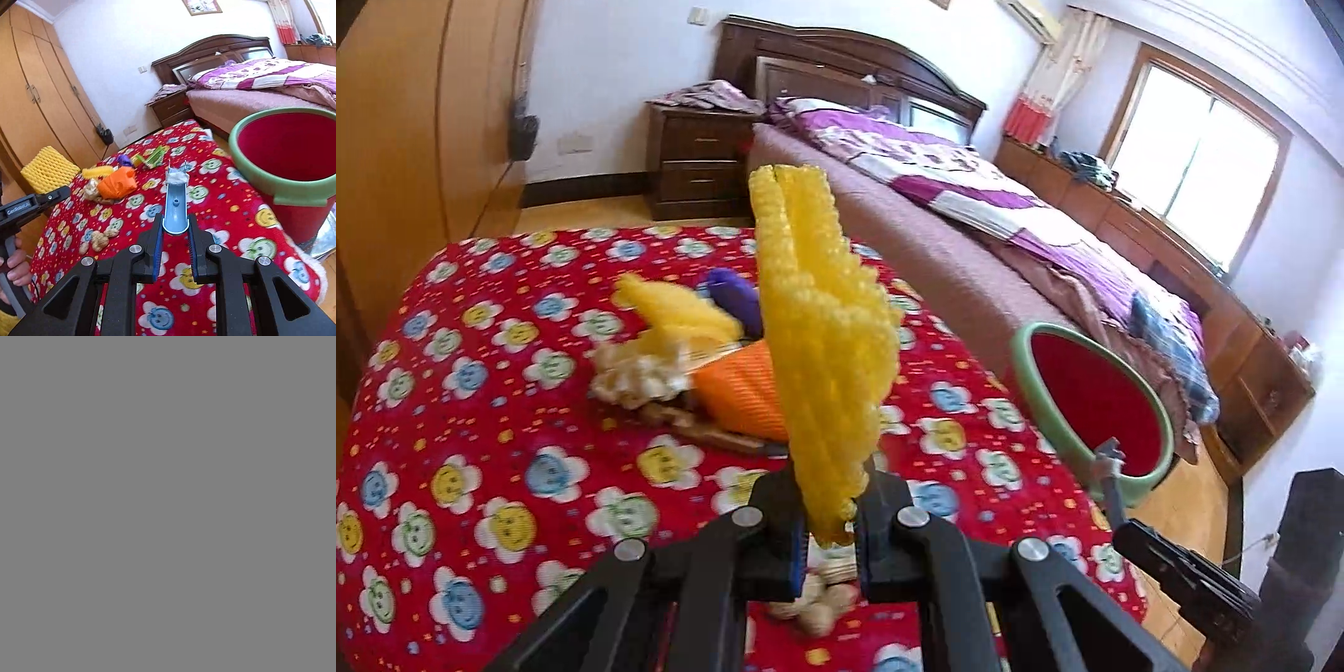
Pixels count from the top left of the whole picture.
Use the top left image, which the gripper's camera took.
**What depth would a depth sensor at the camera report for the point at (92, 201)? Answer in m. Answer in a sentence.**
The photo places the point at (92, 201) at a depth of 0.36 m.

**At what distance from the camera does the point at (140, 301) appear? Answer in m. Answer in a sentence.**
Looking through the camera, the point at (140, 301) is about 0.12 m away.

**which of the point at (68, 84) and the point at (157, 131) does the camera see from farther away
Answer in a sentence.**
Between the point at (68, 84) and the point at (157, 131), the object deeper in the scene is the point at (157, 131).

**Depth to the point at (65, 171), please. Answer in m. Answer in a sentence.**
Measured from the camera, the point at (65, 171) is 0.21 m away.

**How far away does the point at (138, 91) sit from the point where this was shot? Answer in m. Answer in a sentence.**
Seen from the camera, the point at (138, 91) lies at a depth of 1.86 m.

